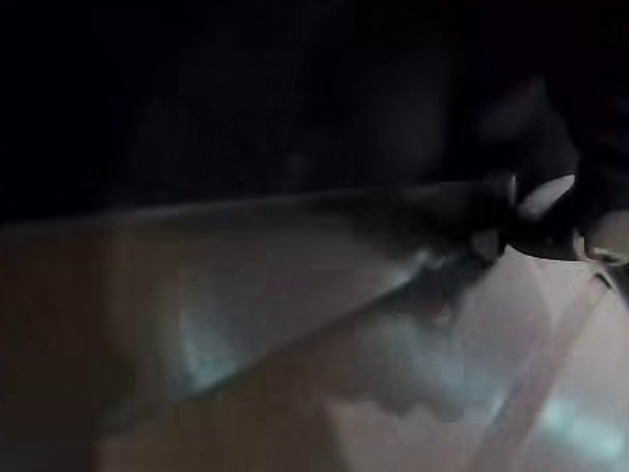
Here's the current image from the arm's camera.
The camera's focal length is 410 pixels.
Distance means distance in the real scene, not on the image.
Can you estimate how far the spot at x=108, y=386 is from the spot at x=524, y=86? -> Estimated: 8.1 cm.
Work out which of the spot at x=507, y=349 and the spot at x=227, y=231 is closer to the camera. -> It's the spot at x=227, y=231.
Check whether the distance from the camera to the spot at x=108, y=386 is below 7.6 cm. Answer yes or no. -> Yes.
